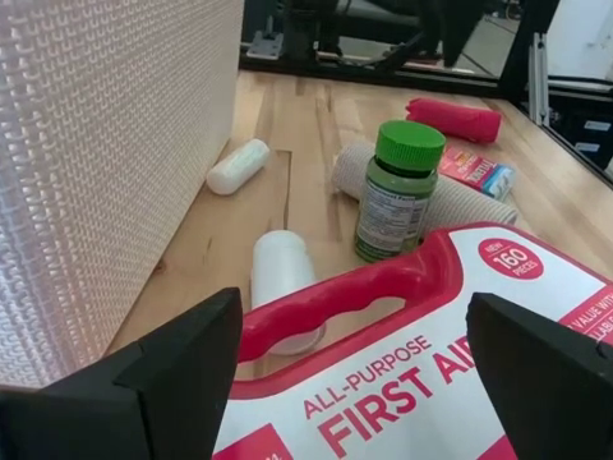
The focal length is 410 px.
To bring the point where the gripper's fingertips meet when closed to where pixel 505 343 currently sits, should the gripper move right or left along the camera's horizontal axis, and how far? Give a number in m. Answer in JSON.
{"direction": "right", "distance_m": 0.029}

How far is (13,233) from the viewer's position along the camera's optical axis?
6.39 inches

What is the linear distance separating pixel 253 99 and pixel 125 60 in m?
0.494

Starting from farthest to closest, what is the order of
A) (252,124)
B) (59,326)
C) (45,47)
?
1. (252,124)
2. (59,326)
3. (45,47)

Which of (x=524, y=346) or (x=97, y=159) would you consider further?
(x=97, y=159)

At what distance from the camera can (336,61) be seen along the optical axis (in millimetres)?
924

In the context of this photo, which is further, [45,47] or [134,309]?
[134,309]

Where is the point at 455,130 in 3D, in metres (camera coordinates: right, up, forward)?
(0.243, 0.162, 0.670)

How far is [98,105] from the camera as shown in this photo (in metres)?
0.189

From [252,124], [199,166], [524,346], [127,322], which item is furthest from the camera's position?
[252,124]

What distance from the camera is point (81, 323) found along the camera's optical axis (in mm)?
214

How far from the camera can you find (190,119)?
34.7 centimetres

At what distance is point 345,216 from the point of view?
438mm

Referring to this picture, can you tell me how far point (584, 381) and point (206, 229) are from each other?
0.349m

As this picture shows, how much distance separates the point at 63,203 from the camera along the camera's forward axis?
0.175m

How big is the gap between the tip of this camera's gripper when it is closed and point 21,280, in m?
0.155

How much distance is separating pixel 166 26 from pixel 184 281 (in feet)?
0.589

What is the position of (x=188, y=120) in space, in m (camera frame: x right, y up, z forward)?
(-0.096, 0.089, 0.340)

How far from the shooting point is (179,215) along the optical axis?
1.209 feet

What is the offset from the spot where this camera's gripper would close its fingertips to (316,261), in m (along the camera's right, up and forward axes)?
(-0.004, -0.008, 0.260)

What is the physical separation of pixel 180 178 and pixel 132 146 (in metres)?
0.115

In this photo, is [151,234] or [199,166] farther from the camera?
[199,166]

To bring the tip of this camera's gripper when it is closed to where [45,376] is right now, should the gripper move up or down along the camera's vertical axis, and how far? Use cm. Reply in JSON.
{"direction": "down", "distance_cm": 5.7}

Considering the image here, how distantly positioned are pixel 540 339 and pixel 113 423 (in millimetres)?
72

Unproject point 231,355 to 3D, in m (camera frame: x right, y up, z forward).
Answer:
(-0.017, -0.029, 0.097)

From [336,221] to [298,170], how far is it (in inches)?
4.35

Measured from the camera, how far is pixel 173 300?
307 mm
